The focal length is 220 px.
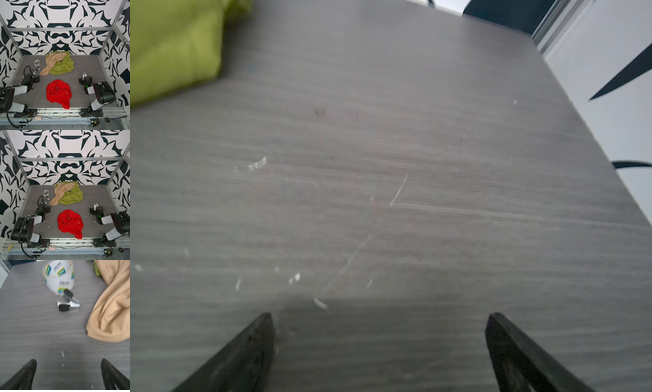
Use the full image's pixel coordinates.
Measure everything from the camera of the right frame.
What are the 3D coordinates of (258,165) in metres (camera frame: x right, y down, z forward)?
(-0.083, -0.018, 0.135)

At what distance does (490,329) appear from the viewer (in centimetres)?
9.3

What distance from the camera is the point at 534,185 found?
198 mm

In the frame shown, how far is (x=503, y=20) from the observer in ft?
1.299

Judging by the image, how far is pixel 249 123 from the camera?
0.148 m

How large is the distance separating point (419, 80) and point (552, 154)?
6.12 inches

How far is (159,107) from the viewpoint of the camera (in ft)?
0.449

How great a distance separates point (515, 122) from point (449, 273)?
190 millimetres

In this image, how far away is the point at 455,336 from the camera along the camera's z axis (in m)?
0.115

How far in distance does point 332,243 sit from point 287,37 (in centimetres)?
19.9

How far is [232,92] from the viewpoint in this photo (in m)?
0.158

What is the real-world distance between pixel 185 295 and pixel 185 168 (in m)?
0.068

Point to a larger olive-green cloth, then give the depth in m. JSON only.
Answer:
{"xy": [151, 50], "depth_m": 0.127}

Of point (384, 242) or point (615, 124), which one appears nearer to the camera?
point (384, 242)

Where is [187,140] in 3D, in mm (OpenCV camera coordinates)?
(-125, -32, 131)

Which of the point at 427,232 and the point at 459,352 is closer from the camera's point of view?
the point at 459,352

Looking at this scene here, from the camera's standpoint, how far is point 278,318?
0.325ft

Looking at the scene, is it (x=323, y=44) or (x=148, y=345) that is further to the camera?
(x=323, y=44)
